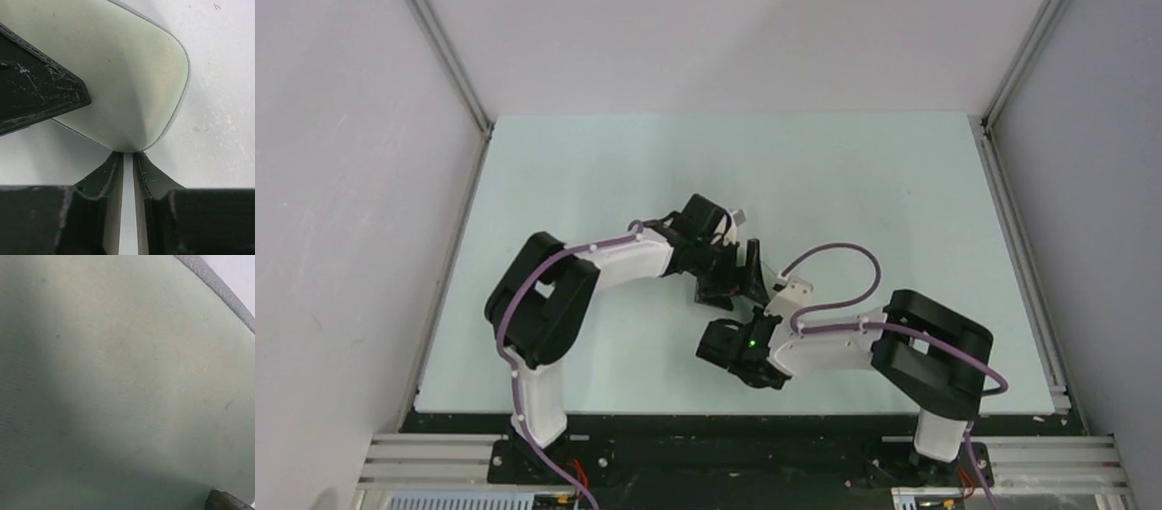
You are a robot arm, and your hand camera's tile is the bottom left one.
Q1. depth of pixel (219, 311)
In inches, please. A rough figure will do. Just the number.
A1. 6

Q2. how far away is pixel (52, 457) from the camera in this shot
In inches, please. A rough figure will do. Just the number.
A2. 5

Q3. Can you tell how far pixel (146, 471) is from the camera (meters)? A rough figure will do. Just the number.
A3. 0.14

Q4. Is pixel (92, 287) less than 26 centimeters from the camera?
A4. yes

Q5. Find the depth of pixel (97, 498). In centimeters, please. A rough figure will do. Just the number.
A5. 13

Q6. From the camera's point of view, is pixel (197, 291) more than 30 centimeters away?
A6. no

